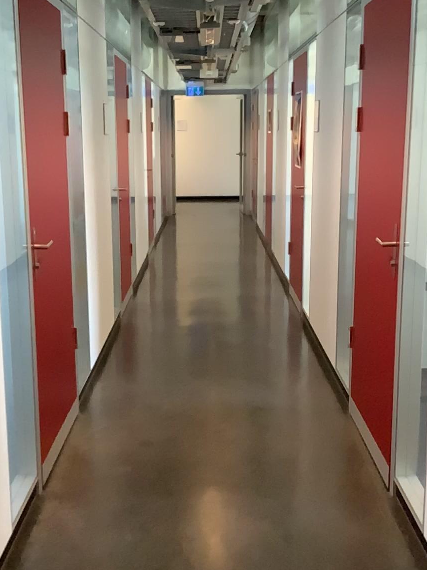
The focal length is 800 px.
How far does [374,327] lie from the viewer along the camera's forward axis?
3.92 metres

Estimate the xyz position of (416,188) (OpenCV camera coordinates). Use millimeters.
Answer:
(806, -384, 3235)

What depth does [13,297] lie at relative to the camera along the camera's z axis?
10.4 ft

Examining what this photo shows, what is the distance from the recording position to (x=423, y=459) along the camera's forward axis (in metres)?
3.00

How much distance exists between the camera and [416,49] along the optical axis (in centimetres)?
319

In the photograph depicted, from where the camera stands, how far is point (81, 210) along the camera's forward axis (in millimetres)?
4602

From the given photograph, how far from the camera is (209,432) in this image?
4.10 metres

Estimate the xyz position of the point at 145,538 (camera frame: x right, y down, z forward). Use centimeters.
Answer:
(-26, 96, 304)

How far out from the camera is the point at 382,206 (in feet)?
12.4

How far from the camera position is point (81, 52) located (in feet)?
15.6

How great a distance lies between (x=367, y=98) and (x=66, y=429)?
2.22 meters

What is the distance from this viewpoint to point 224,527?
3.13 metres

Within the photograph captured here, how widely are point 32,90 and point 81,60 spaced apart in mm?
1414

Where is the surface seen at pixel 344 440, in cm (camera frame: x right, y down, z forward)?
(65, 77, 399)

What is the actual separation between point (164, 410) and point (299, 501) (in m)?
1.25
